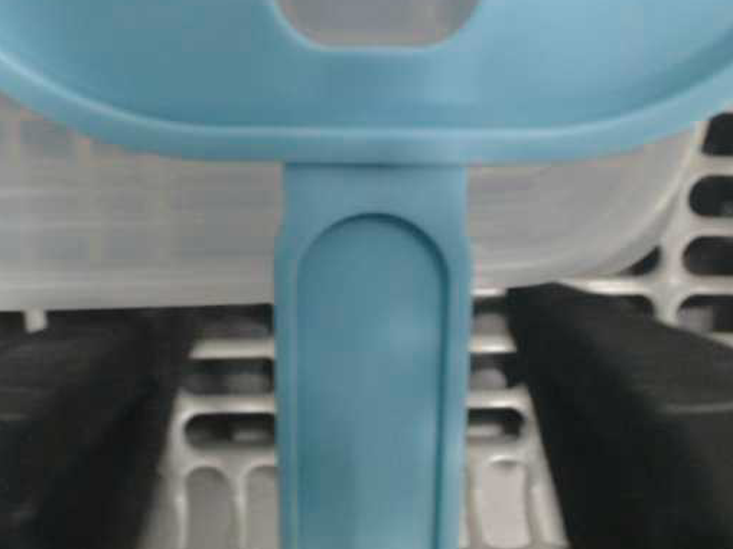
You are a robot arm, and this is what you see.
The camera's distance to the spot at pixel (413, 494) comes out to 12.0 cm.
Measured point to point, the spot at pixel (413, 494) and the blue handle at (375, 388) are 1.6 cm apart.
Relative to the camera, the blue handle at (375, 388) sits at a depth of 11.6 cm.
